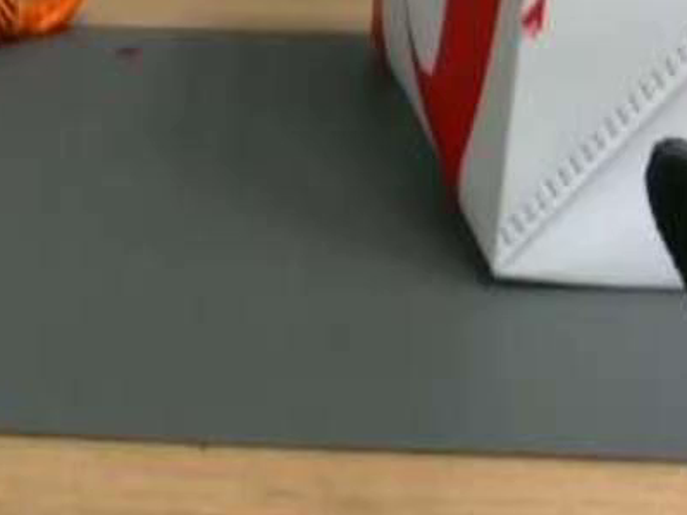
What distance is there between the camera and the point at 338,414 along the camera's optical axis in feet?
0.792

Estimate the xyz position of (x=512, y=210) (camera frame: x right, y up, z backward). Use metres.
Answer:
(0.056, 0.013, -0.295)

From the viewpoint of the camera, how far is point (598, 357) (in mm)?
273

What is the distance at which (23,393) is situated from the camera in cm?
23.8

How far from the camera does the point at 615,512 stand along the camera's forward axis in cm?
21.9

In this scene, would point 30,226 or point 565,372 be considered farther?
point 30,226

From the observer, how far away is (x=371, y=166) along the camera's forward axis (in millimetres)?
391

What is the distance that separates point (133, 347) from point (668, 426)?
155mm

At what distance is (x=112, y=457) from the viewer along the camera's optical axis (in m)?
0.221

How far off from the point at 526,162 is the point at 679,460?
3.42 inches

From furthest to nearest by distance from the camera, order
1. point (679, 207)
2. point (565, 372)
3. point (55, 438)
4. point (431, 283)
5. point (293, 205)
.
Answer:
point (293, 205) > point (431, 283) > point (565, 372) > point (55, 438) > point (679, 207)

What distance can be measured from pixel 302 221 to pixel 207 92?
0.161 m

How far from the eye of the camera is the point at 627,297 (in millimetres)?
304

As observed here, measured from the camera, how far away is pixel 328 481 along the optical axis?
0.220 m

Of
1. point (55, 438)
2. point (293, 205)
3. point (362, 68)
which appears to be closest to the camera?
point (55, 438)

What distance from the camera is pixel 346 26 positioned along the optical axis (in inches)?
24.24

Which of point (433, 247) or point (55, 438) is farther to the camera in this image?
point (433, 247)

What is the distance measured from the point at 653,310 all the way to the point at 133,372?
173mm

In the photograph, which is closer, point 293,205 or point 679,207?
point 679,207

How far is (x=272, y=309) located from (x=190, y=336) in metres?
0.031

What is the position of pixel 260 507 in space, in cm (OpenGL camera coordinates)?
(-2.1, -4.5, -21.0)

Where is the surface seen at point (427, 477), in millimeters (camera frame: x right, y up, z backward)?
(20, -41, -224)
